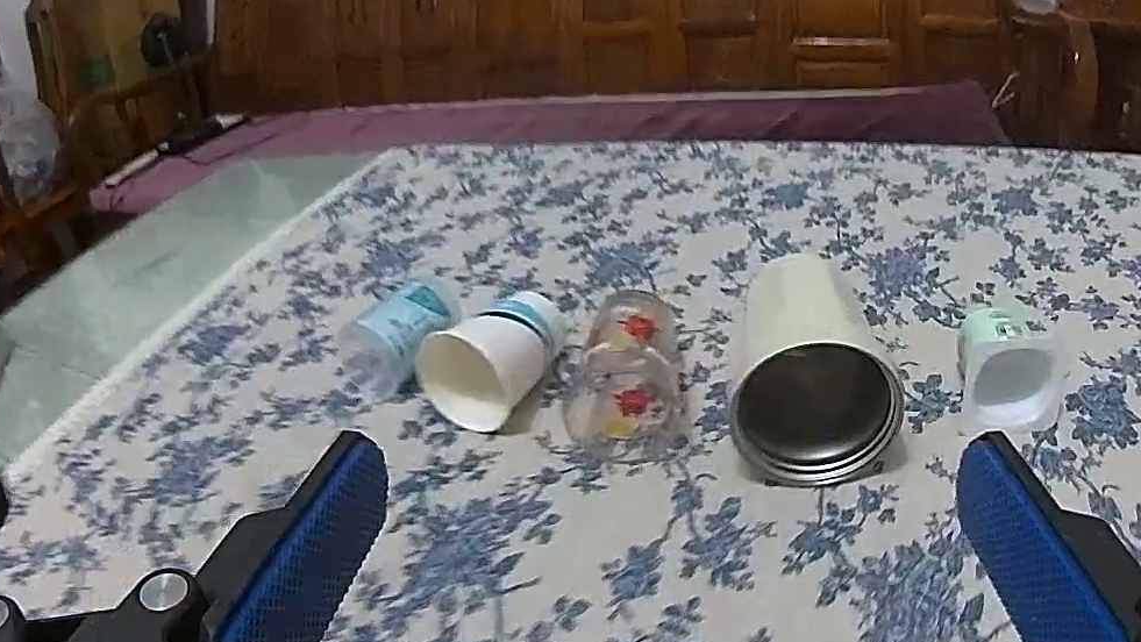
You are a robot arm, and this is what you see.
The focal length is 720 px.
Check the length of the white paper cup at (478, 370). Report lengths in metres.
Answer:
roughly 0.101 m
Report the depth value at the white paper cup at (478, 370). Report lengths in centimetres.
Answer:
roughly 41.5 cm
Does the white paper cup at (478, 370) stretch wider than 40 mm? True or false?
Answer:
true
